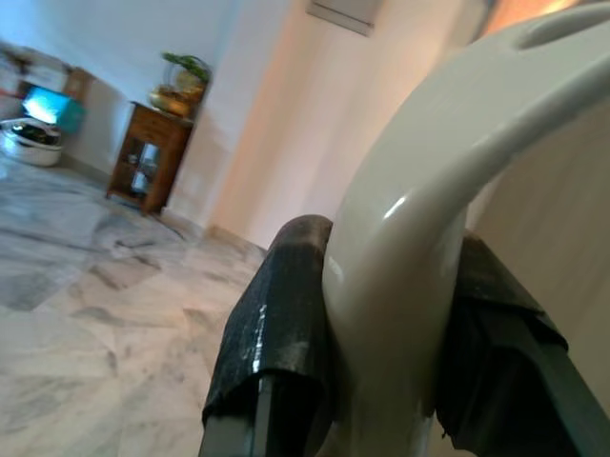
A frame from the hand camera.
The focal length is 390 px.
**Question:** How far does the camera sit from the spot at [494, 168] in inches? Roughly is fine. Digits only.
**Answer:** 3

